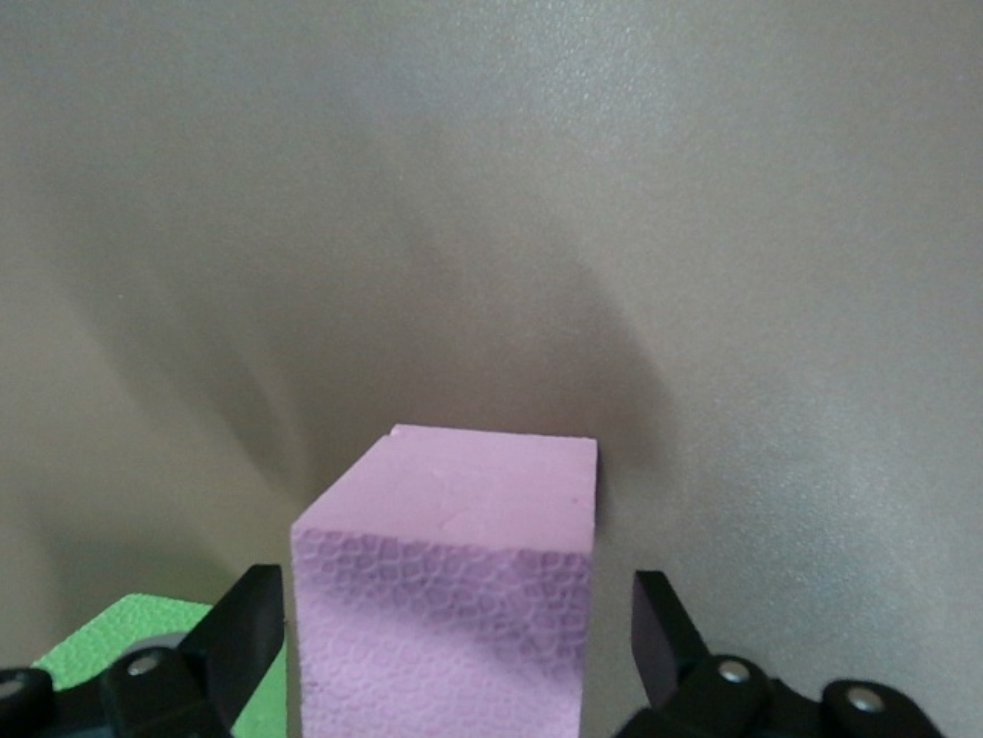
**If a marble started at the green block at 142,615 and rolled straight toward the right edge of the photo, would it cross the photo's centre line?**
yes

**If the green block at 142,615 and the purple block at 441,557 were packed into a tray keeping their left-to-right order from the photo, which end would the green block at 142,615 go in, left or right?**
left

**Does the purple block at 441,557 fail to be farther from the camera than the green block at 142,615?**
yes

